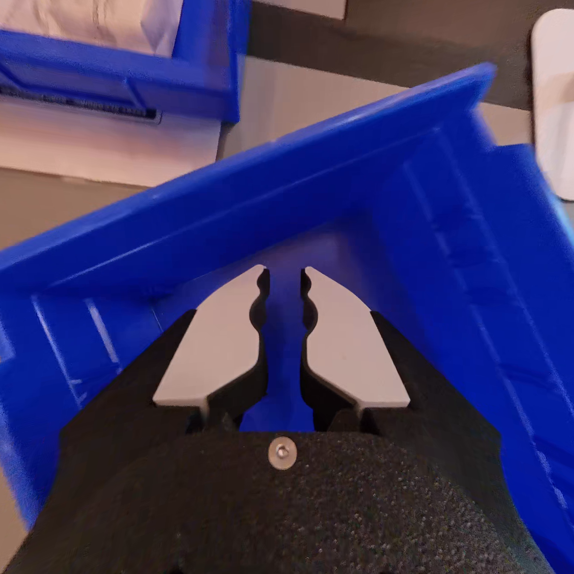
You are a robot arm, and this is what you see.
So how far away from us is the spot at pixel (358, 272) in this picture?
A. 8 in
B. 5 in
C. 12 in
A. 8 in
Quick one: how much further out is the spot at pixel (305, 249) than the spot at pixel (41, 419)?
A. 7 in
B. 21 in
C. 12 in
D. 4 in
D. 4 in
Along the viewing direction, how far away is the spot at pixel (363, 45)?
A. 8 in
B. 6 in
A. 8 in
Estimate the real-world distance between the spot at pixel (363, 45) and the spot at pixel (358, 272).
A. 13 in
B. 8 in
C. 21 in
B. 8 in
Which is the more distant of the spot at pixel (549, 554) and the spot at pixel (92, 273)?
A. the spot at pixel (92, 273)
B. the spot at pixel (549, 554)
B. the spot at pixel (549, 554)
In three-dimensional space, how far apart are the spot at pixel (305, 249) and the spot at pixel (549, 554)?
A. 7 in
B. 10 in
B. 10 in
